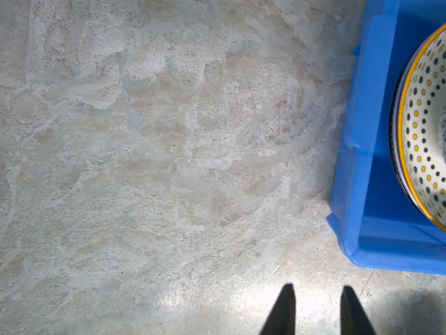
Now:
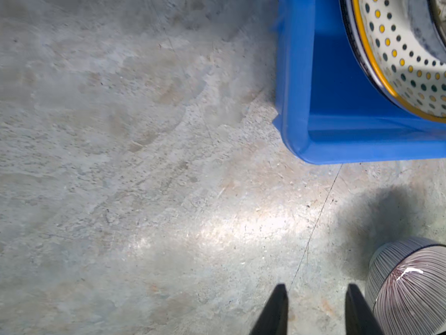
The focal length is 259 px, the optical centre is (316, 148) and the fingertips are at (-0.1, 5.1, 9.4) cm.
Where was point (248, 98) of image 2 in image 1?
[309, 196]
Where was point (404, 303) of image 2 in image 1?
out of view
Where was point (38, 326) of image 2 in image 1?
out of view
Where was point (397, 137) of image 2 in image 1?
[431, 253]
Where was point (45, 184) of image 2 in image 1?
[160, 241]
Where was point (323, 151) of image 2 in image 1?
[368, 257]
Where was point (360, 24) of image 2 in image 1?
[402, 155]
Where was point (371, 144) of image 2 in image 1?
[409, 257]
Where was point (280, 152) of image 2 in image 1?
[328, 243]
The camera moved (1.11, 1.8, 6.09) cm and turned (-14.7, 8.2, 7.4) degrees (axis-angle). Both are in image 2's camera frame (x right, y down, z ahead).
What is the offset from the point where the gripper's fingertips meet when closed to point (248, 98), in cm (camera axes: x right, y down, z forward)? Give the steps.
In image 1: (309, 196)
Lens distortion: small, but non-square pixels can throw off triangulation
Depth by eye ≈ 21.2 cm
Right of the camera ≈ -5.6 cm
Down from the camera ≈ -3.9 cm
From the fingertips = (right, down, depth) - fingertips = (-5.6, -3.9, 21.2) - (-0.1, 5.1, 9.4) = (-5.5, -9.0, 11.8) cm
Between the fingers? no
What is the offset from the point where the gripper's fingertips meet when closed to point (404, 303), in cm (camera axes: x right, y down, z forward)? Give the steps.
In image 1: out of view, so can't triangulate
Depth by eye ≈ 29.9 cm
Right of the camera ≈ 10.2 cm
Down from the camera ≈ 16.7 cm
From the fingertips = (right, down, depth) - fingertips = (10.2, 16.7, 29.9) - (-0.1, 5.1, 9.4) = (10.3, 11.6, 20.5) cm
Between the fingers? no
